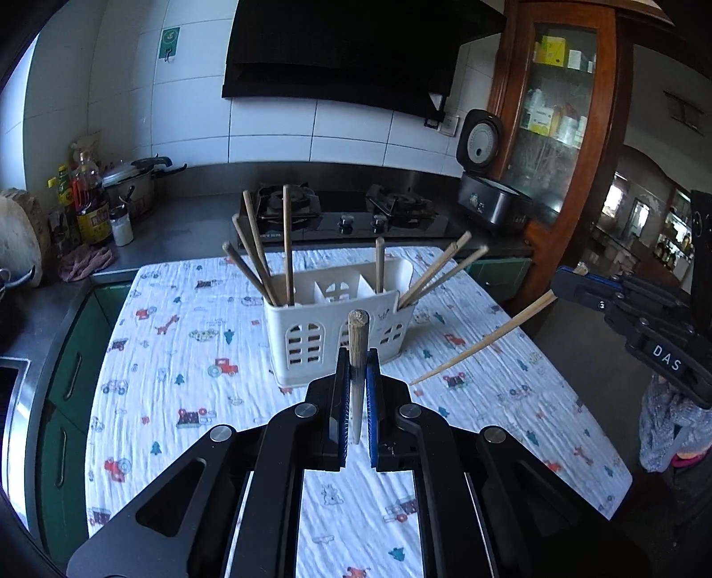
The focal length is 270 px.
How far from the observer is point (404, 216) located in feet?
3.120

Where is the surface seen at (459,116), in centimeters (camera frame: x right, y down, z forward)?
(48.6, -82.5, 107.5)

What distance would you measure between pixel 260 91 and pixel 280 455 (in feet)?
3.405

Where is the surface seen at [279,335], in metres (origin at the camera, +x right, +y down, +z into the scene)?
(-0.085, 0.051, 0.283)

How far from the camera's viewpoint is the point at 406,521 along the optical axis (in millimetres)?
213

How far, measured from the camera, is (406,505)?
9.07 inches

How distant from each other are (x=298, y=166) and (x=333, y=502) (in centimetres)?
106.5

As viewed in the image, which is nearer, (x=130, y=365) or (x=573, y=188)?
(x=130, y=365)

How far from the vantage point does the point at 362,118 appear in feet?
3.175

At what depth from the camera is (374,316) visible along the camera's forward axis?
0.320 meters

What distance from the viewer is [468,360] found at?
425 mm

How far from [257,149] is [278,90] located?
25.0 centimetres

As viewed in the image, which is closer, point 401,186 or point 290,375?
point 290,375

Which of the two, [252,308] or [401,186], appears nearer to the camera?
[252,308]

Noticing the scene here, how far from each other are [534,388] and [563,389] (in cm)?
8.1

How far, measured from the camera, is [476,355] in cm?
43.8

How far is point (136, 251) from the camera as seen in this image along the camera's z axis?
55.0cm

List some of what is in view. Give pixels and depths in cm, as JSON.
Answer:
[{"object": "patterned cloth", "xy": [187, 356], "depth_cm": 34.4}, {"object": "white utensil holder", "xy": [311, 329], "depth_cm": 29.2}]
